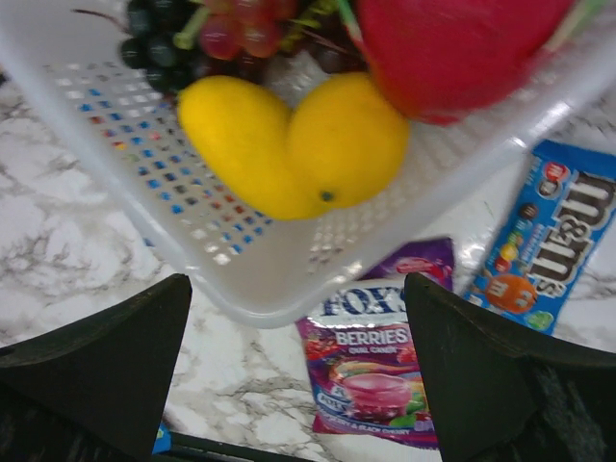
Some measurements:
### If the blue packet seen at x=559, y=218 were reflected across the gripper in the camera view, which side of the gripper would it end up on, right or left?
Left.

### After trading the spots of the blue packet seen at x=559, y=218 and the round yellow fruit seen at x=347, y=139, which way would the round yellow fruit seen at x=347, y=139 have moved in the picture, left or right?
Right.

